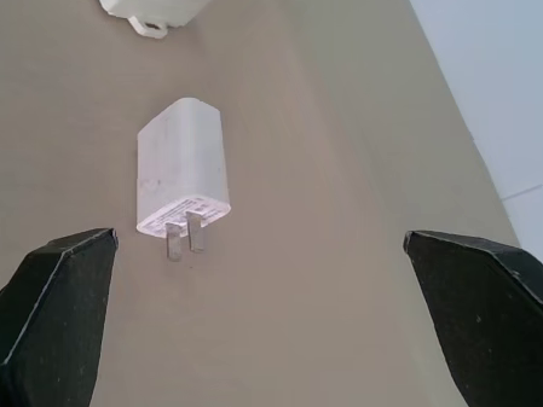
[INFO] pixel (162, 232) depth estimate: 197 millimeters
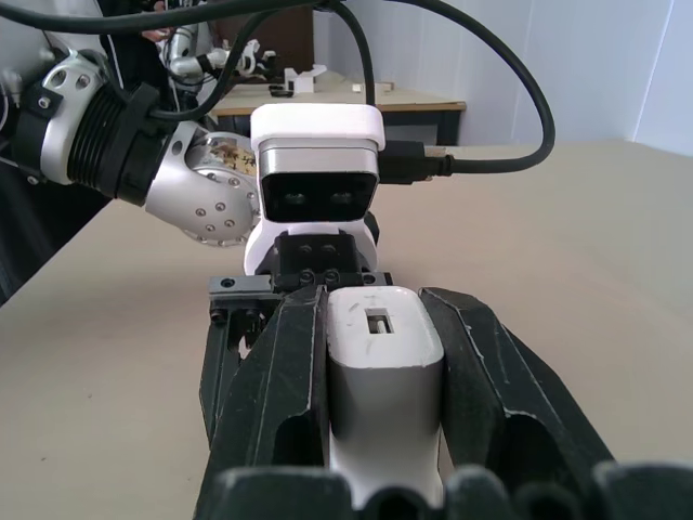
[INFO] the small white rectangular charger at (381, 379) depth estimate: 74 millimeters
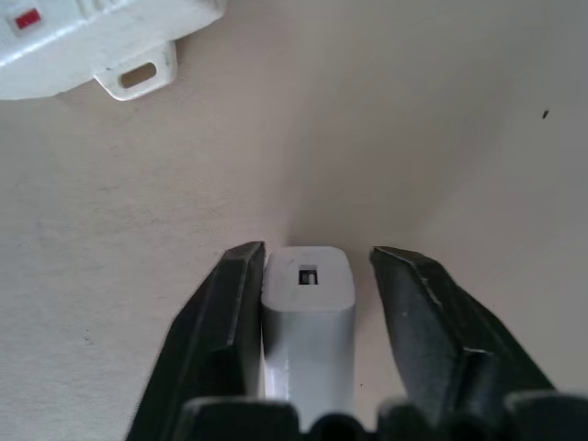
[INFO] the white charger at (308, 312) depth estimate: 81 millimeters
